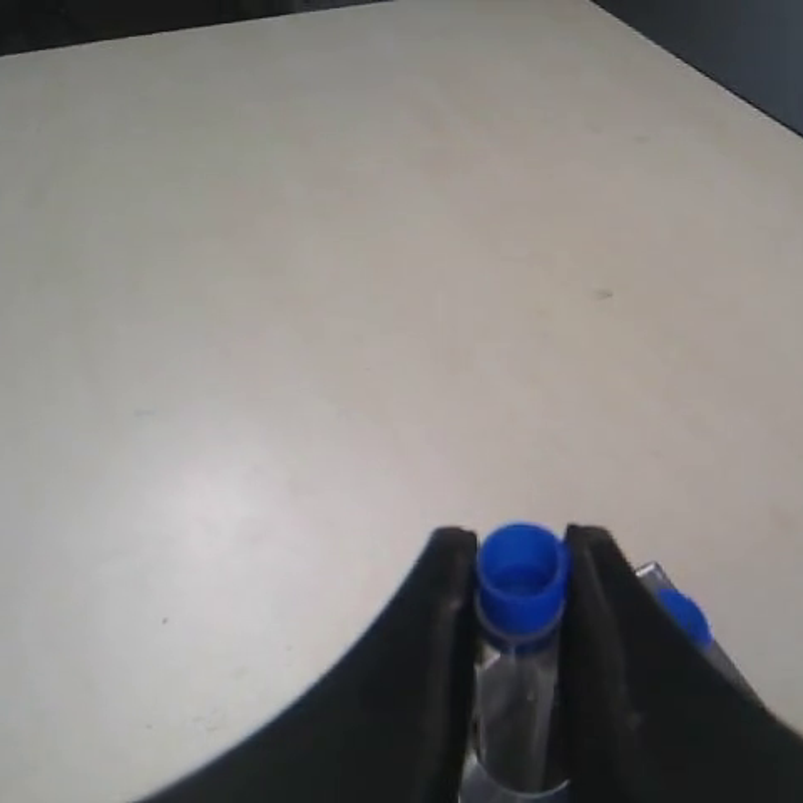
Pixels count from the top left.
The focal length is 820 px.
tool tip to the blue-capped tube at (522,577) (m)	0.014
